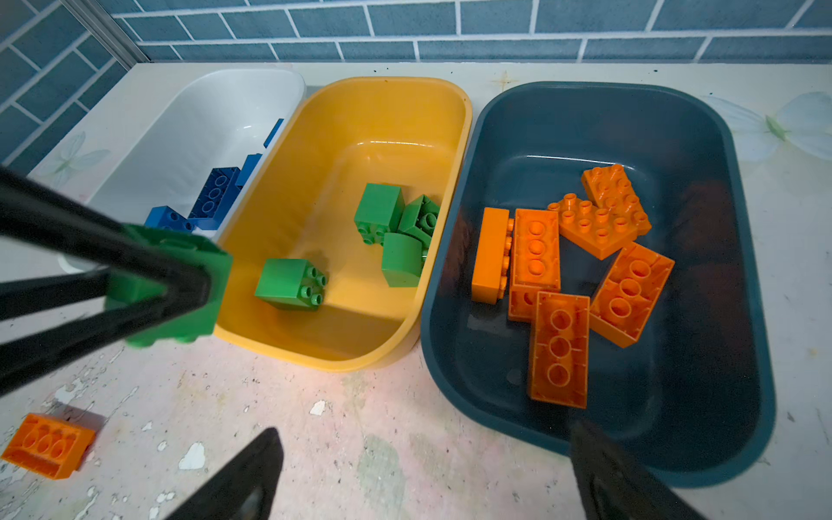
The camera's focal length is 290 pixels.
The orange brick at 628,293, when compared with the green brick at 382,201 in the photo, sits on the right.
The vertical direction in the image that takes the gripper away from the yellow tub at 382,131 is down.
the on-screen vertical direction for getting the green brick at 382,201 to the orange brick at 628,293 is down
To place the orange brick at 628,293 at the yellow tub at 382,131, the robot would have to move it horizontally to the left in the image.
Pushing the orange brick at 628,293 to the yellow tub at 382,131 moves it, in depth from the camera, farther
